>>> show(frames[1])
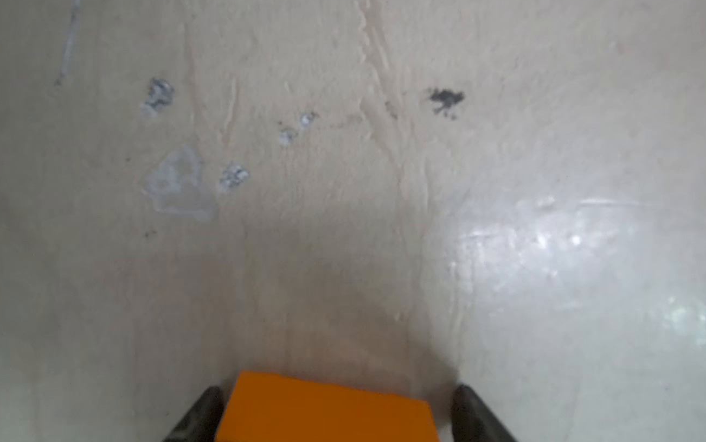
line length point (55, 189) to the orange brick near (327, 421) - 8.1 cm.
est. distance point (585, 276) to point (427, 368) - 4.5 cm.
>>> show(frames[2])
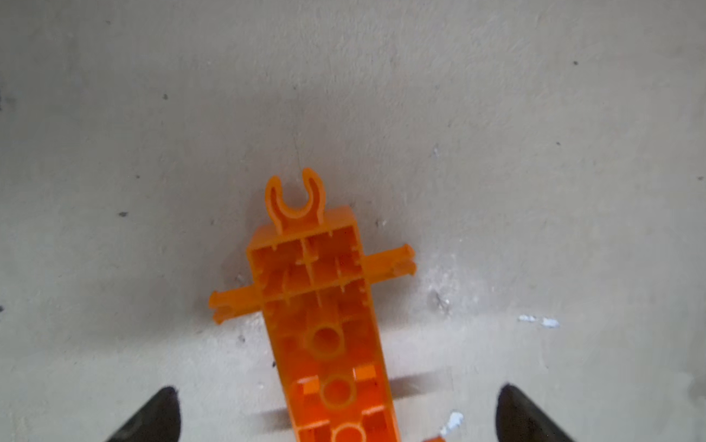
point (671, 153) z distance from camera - 13.3 cm.
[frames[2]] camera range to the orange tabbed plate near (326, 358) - 11.1 cm.
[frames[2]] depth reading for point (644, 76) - 12.5 cm.
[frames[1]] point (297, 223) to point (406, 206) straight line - 2.6 cm.
